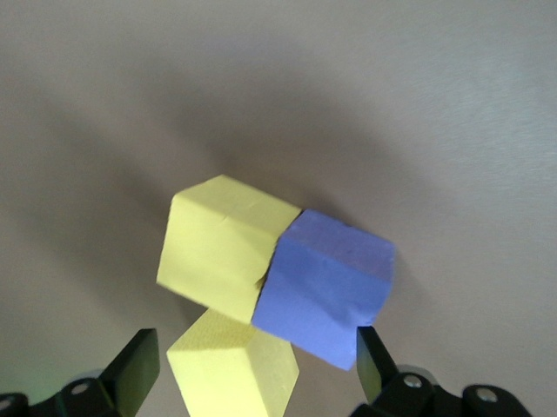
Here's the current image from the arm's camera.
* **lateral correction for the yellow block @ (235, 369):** Left: 1.6 cm
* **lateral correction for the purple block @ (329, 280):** Right: 3.5 cm
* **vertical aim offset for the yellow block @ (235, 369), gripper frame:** Down: 3.8 cm
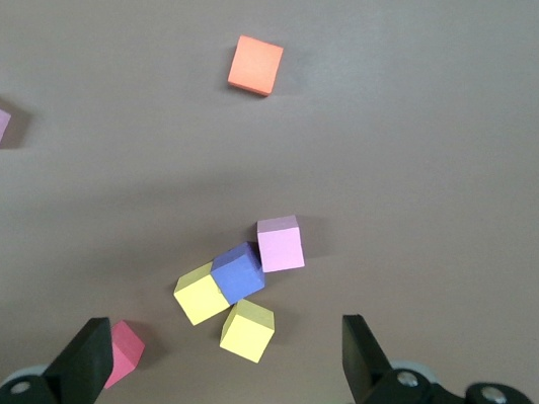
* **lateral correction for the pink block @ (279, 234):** Right: 5.0 cm
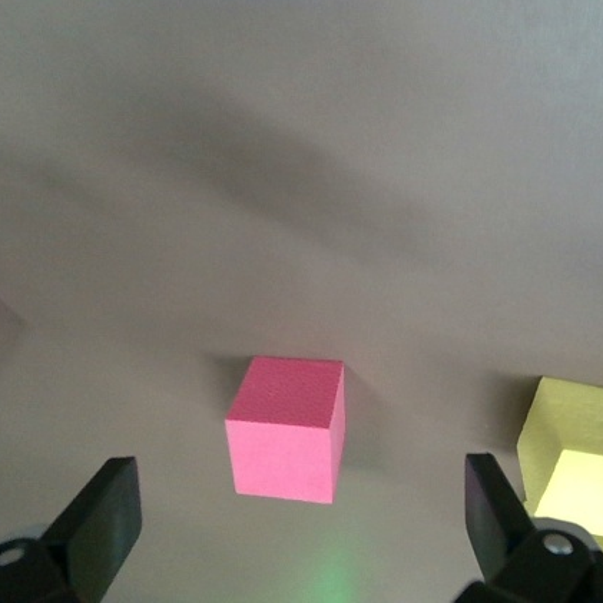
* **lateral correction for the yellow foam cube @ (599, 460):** Right: 14.3 cm
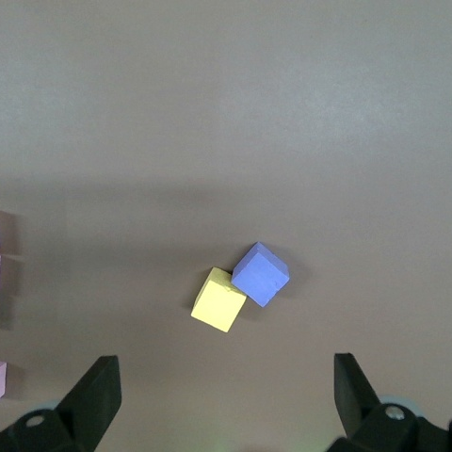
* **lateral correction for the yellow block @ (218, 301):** Left: 3.3 cm
